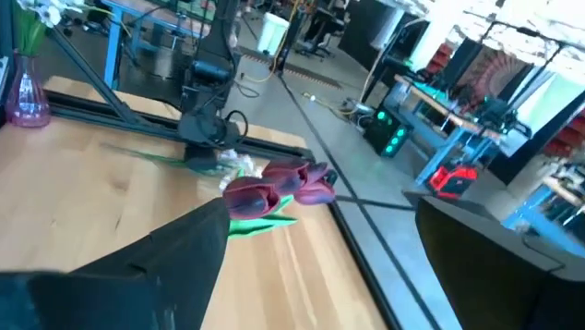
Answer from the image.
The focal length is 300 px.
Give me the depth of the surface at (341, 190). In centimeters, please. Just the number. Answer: 259.3
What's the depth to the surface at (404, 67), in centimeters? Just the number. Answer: 391.0
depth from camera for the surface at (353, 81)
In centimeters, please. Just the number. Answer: 553.3
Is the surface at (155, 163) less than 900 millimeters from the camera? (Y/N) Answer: Y
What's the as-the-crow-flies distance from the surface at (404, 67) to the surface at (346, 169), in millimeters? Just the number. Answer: 1885
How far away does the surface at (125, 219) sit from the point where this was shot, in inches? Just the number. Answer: 20.4
